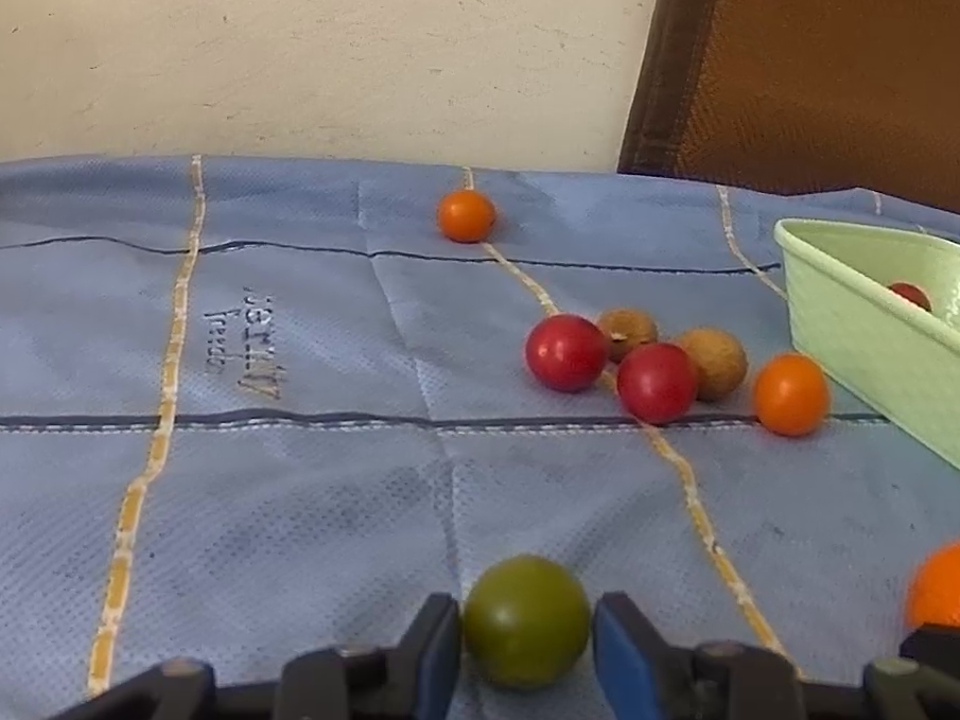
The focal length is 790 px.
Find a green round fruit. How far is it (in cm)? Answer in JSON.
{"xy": [525, 621], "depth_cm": 14.6}
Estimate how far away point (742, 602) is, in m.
0.202
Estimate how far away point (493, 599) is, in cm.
14.9
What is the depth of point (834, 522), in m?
0.240
